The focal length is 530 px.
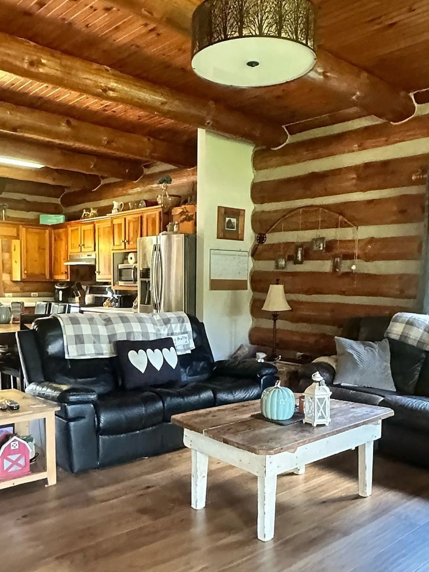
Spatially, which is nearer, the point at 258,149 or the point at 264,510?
the point at 264,510

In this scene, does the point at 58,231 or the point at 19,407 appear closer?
the point at 19,407

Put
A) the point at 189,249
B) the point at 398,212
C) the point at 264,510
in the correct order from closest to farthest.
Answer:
the point at 264,510, the point at 398,212, the point at 189,249

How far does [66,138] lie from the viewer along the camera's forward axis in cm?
578

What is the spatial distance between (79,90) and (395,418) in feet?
11.3

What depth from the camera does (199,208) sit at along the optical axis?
19.0 ft

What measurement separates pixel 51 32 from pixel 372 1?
2107 mm

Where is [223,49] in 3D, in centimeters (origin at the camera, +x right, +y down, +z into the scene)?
(4, -102, 247)

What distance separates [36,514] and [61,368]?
4.41 ft

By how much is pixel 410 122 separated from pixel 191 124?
6.47 ft

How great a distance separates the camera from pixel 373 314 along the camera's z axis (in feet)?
16.7

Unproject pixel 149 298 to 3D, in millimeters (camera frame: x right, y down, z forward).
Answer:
(-792, 167, 6459)

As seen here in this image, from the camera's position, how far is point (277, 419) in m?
2.94

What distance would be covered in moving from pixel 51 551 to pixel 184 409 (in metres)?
1.63

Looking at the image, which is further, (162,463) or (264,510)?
(162,463)

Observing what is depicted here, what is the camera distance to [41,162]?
6737 mm

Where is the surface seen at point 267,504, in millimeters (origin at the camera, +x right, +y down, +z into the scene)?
(264, 1082, 2544)

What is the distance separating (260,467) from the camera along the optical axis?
257cm

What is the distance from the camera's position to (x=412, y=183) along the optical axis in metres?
4.89

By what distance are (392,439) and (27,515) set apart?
2509 mm

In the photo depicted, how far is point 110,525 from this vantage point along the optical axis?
2691 mm

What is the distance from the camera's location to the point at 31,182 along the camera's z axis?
9060 mm

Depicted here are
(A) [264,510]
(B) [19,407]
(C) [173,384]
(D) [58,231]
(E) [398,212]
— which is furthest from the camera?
(D) [58,231]
